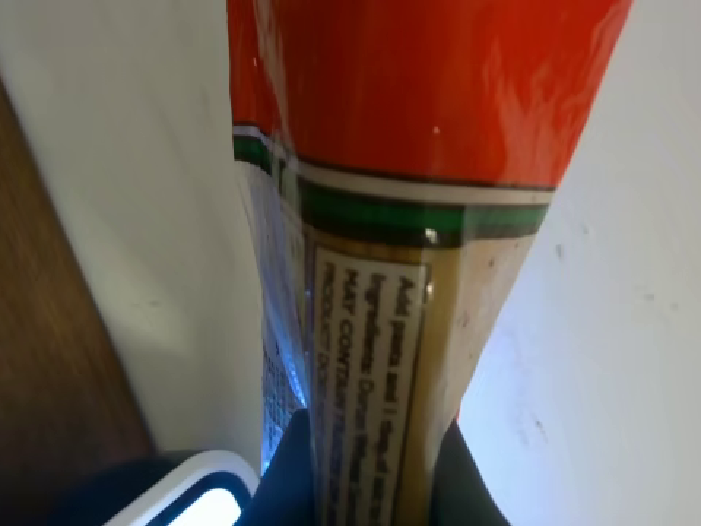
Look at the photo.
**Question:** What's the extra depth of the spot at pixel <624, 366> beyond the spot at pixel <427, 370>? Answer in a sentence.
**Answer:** The distance from the camera to the spot at pixel <624, 366> exceeds that to the spot at pixel <427, 370> by 10.6 centimeters.

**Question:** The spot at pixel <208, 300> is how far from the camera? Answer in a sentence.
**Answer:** The distance from the camera to the spot at pixel <208, 300> comes out to 23.5 centimeters.

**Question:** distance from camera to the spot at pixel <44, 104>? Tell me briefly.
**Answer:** The spot at pixel <44, 104> sits 24.6 centimeters from the camera.

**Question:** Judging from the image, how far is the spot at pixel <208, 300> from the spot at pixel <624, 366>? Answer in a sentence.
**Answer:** The actual distance between the spot at pixel <208, 300> and the spot at pixel <624, 366> is close to 18.3 centimeters.

